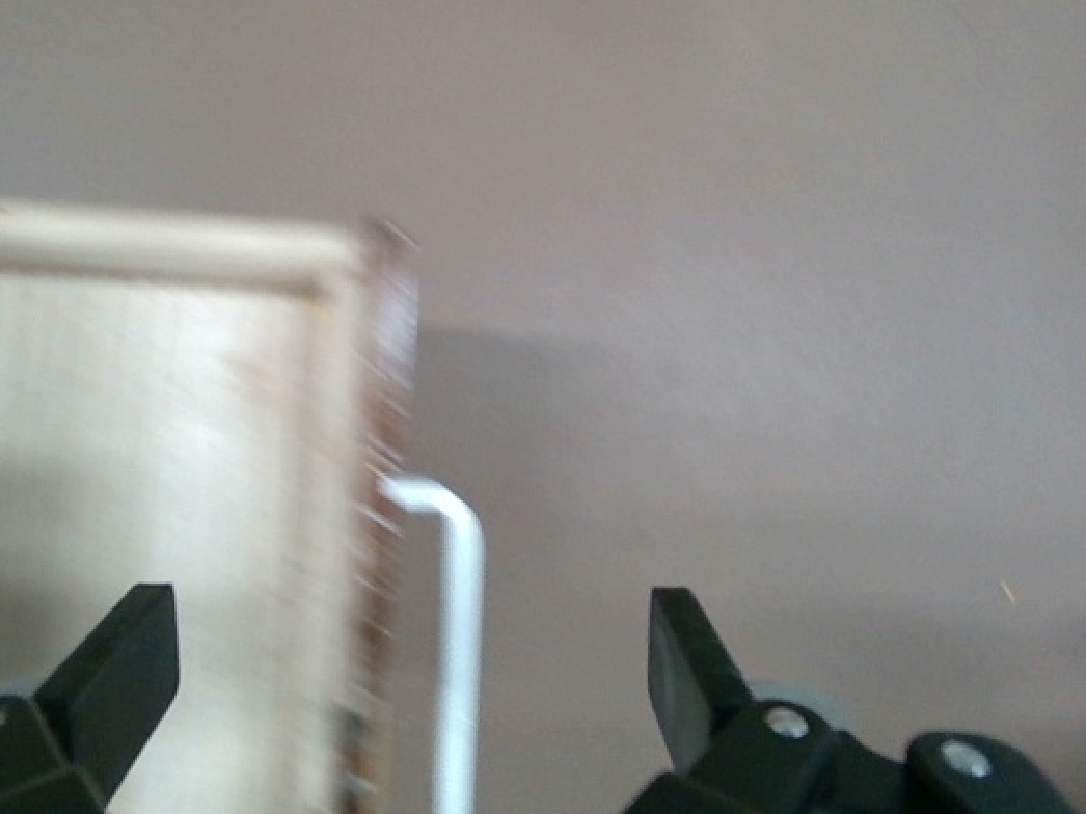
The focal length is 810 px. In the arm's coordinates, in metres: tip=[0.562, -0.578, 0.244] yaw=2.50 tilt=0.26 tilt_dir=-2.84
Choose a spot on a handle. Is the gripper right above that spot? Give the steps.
Handle: pixel (453, 630)
Where the gripper would land: (391, 567)
Error right in the image ≈ 0.042 m
Error up in the image ≈ -0.063 m
Image right, in the arm's axes = (cos(yaw), sin(yaw)) = (cos(2.50), sin(2.50)) = (-0.801, 0.598)
Image up, in the arm's axes = (-sin(yaw), cos(yaw)) = (-0.598, -0.801)
Move = error right · image right + error up · image up = 0.042 · (-0.801, 0.598) + (-0.063) · (-0.598, -0.801) = (0.004, 0.076) m
Target = tip + move = (0.562, -0.578) + (0.004, 0.076) = (0.566, -0.502) m
Length of the move = √(0.004² + 0.076²) = 0.076 m
Lined up (within 0.02 m)? 0.076 ≥ 0.02, so no
